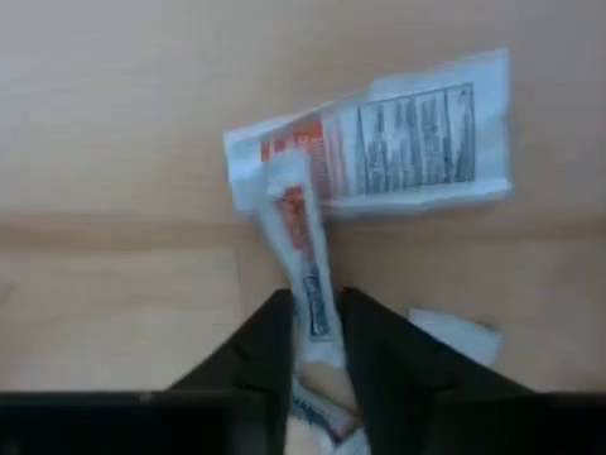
Find the depth of point (192, 87).
=> Approximately 9.9 centimetres
Given 7 centimetres, is the slim strip packet located at (296, 234) nearer the camera than that? Yes or no?
=> No
As seen in the photo, which lies farther from the camera: point (249, 305) or the wider printed packet located at (410, 132)?
=> Point (249, 305)
4.5 centimetres — is point (498, 340) closer than that to the camera? Yes or no?
=> No
Point (34, 124) is how far from the camera?
=> Approximately 10.7 centimetres
Taking depth into account, what's the distance between the slim strip packet located at (296, 234) and point (34, 124)?
=> Approximately 7.8 centimetres
Give me the range from the camera to point (439, 109).
=> Approximately 9.1 centimetres
Length of the straight line joining point (498, 340) and the wider printed packet located at (410, 132)?
=> Approximately 6.1 centimetres
